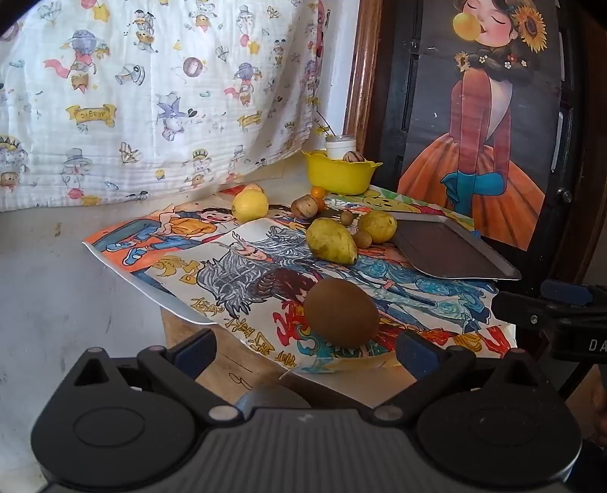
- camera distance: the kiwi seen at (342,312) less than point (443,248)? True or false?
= True.
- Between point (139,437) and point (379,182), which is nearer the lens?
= point (139,437)
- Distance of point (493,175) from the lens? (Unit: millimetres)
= 834
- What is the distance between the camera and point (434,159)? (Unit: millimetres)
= 917
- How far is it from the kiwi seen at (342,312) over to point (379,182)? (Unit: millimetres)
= 949
